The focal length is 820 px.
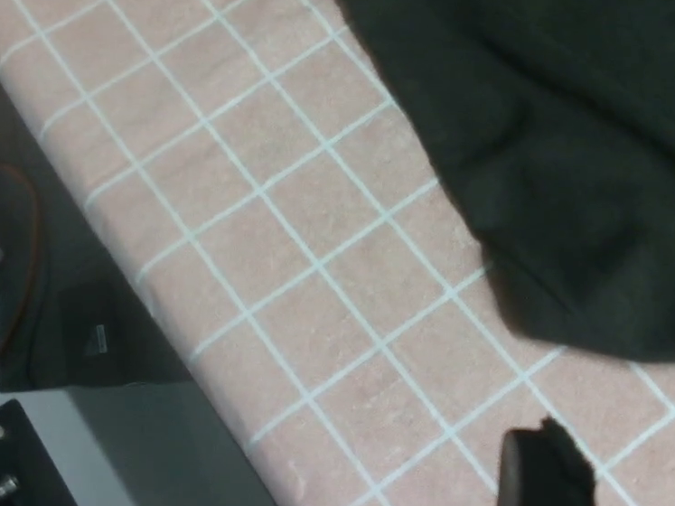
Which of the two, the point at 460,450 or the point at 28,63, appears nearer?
the point at 460,450

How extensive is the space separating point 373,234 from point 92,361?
0.882 meters

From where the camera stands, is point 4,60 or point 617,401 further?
point 4,60

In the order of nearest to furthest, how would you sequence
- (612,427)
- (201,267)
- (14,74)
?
(612,427) → (201,267) → (14,74)

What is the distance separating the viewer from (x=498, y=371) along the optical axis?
35.6 centimetres

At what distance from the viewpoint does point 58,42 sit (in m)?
0.441

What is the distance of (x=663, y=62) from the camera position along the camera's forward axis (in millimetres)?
396

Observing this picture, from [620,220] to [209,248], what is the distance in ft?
0.626

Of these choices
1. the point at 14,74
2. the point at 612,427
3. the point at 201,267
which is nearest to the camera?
the point at 612,427

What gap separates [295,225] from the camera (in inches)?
15.37

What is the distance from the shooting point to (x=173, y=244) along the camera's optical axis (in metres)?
0.393

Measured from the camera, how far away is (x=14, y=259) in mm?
1261

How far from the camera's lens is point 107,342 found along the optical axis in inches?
46.24

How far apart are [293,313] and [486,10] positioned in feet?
0.605

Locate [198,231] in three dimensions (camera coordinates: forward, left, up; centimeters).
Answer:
(39.4, 6.7, 1.0)

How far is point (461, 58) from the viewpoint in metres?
0.411

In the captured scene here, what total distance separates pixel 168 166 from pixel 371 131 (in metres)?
0.102

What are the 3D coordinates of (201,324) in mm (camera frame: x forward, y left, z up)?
(378, 62, -33)

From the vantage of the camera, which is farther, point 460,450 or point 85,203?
point 85,203

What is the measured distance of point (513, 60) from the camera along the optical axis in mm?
408

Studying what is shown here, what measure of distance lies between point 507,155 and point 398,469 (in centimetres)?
15.5

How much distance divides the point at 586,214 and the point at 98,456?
1.729ft

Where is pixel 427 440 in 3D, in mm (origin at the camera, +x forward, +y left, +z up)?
(349, -39, -81)
